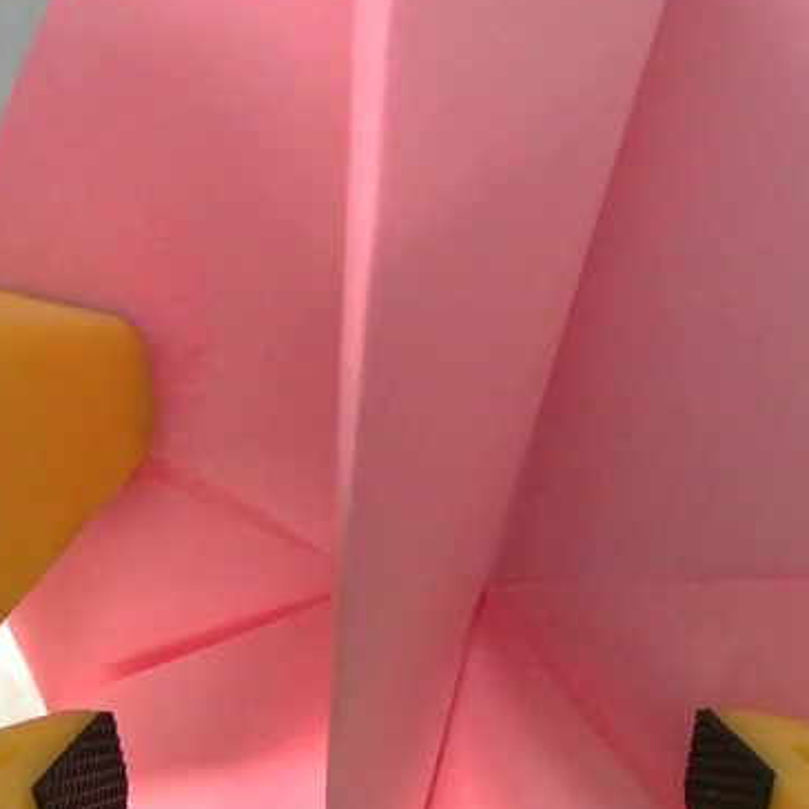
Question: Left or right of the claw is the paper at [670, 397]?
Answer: right

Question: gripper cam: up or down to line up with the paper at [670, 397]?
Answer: up

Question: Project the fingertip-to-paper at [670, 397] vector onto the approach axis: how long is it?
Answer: 1.6 centimetres

